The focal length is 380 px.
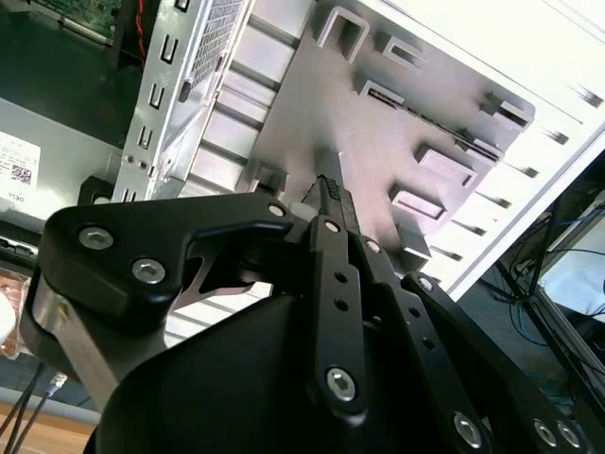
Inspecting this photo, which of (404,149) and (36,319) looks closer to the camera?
(36,319)

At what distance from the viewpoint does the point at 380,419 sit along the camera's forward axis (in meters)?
0.070

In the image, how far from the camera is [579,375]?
0.913 metres

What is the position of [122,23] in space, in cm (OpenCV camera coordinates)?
(-8.0, -9.0, 16.5)

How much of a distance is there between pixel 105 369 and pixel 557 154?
42.3cm

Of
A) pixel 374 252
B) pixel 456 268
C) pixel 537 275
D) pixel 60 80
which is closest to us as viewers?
pixel 374 252

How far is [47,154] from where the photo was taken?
0.659 feet

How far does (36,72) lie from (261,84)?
16.9 cm

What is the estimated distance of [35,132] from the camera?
0.194 m

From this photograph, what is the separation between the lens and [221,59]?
252mm

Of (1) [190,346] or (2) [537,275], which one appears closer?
(1) [190,346]

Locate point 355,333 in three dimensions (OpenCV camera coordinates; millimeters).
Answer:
(12, 23, 80)

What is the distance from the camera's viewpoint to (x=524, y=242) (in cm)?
132.4

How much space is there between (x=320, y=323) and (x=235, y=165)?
314 millimetres

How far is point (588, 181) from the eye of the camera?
3.756ft

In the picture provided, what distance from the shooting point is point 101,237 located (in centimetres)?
7.8

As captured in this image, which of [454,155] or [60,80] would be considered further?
[454,155]

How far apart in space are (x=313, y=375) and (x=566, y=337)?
4.748ft

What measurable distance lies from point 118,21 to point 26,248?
0.146 metres

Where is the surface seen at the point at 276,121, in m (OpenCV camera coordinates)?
(-0.023, -0.094, 0.344)

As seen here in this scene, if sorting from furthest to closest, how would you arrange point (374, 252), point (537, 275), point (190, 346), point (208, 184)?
1. point (537, 275)
2. point (208, 184)
3. point (374, 252)
4. point (190, 346)

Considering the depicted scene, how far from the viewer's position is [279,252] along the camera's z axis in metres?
0.118

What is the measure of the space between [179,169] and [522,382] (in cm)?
33.7
